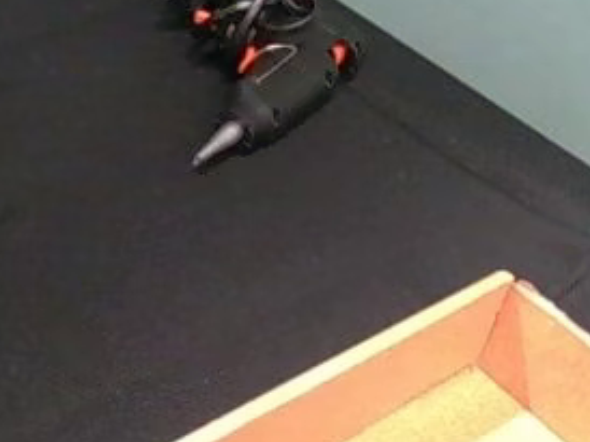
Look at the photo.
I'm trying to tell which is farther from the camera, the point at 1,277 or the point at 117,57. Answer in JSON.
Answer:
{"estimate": "point at 117,57"}
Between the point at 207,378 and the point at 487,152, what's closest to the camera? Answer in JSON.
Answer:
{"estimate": "point at 207,378"}
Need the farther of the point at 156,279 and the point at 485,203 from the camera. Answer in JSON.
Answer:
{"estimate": "point at 485,203"}
